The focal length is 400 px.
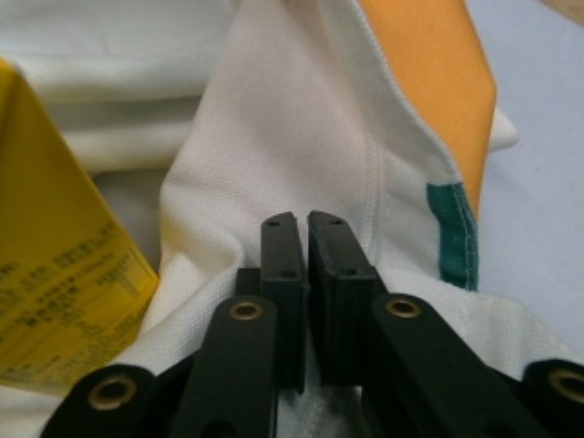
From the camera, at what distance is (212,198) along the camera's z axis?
9.6 centimetres

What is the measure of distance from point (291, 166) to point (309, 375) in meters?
0.05

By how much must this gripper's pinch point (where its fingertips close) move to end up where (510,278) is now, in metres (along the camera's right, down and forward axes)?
(0.079, 0.016, 0.039)

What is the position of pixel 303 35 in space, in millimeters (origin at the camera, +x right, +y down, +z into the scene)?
(3, -46, 99)

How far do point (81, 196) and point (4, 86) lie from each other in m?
0.02

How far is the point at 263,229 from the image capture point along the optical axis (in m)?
0.09

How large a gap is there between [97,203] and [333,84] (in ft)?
0.20

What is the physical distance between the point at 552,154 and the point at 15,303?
20.6cm

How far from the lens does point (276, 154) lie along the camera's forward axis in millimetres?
97

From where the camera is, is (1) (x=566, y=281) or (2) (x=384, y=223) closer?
(2) (x=384, y=223)

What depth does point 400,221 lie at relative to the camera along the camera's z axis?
0.09 m

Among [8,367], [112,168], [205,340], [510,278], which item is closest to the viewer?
[205,340]

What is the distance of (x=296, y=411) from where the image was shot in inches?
3.17

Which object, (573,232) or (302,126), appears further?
(573,232)

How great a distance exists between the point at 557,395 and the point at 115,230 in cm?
8.1

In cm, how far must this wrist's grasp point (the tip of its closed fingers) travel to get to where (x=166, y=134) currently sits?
4.9

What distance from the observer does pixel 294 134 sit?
0.318ft

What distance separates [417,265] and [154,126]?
0.08 meters

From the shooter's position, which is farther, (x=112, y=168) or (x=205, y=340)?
(x=112, y=168)

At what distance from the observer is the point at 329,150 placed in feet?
0.32

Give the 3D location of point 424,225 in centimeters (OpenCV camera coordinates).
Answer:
(2.9, 0.1, 9.0)

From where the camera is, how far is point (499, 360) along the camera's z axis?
0.231ft

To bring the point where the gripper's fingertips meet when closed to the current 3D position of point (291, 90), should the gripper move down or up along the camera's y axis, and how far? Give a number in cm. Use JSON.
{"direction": "up", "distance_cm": 3.8}

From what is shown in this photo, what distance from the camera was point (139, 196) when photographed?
0.14 metres

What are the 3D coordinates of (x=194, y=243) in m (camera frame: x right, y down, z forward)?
(-0.023, 0.006, 0.094)

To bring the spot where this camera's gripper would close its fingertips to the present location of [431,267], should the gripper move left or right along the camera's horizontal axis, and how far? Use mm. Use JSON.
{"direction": "right", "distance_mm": 30}

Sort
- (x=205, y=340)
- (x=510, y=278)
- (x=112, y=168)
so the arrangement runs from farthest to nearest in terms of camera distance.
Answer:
(x=510, y=278) > (x=112, y=168) > (x=205, y=340)
